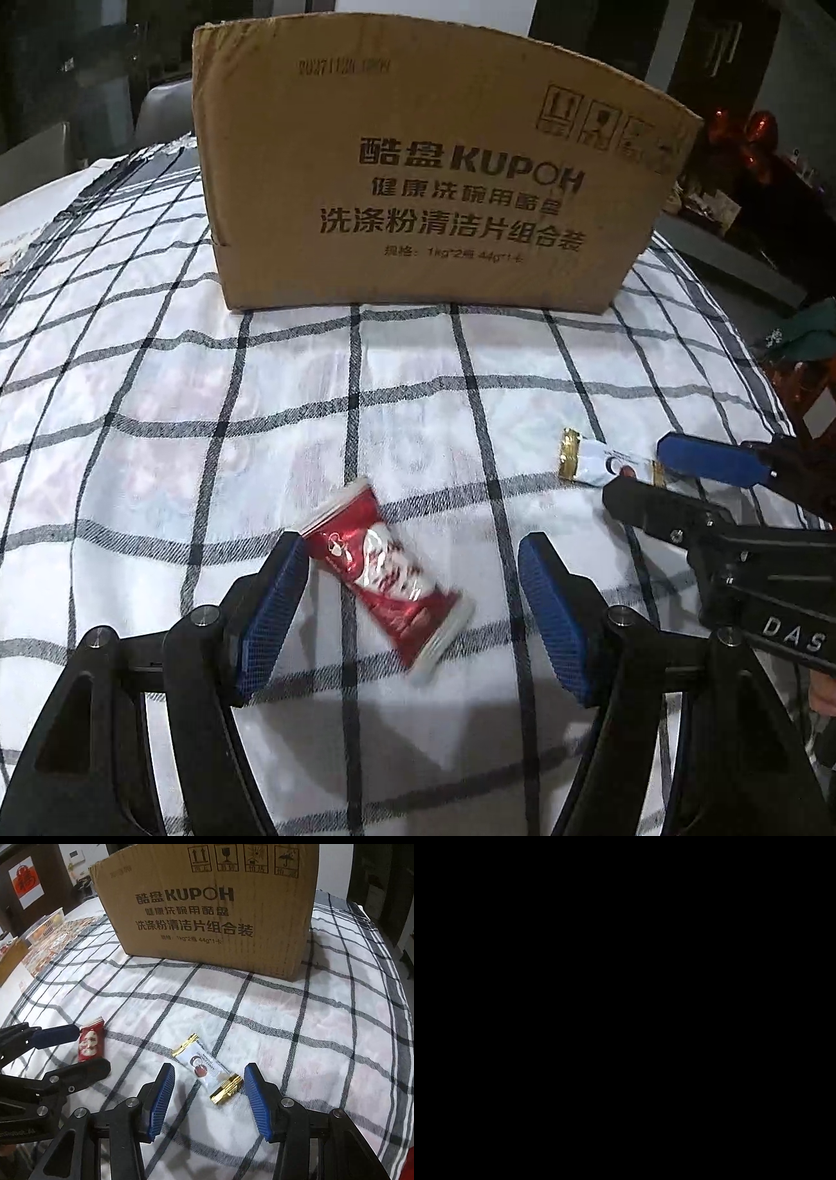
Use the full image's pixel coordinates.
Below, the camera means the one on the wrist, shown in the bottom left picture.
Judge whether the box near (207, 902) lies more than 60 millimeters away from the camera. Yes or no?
yes

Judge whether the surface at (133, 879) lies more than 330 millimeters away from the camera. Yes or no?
no

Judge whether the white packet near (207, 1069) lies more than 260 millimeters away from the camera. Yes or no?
no

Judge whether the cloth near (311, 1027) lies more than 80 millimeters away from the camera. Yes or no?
yes

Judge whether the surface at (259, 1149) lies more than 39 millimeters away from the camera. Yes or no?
yes

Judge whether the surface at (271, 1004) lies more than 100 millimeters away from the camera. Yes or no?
yes

